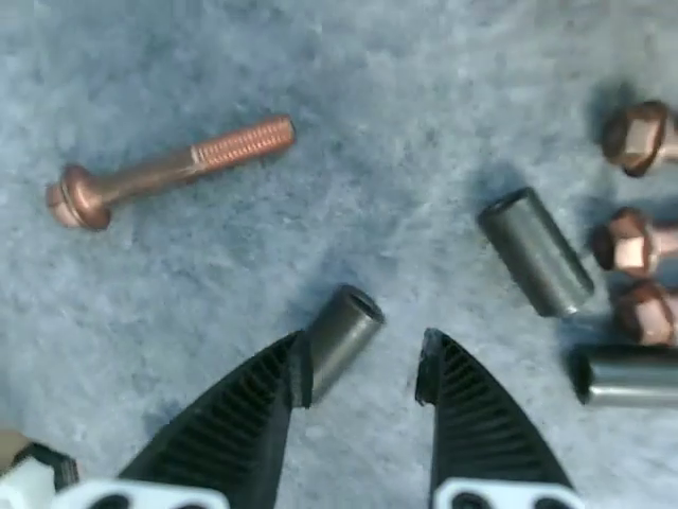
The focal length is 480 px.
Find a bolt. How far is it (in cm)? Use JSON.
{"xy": [81, 198], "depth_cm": 13.9}
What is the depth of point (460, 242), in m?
0.143
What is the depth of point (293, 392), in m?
0.116
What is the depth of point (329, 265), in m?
0.148
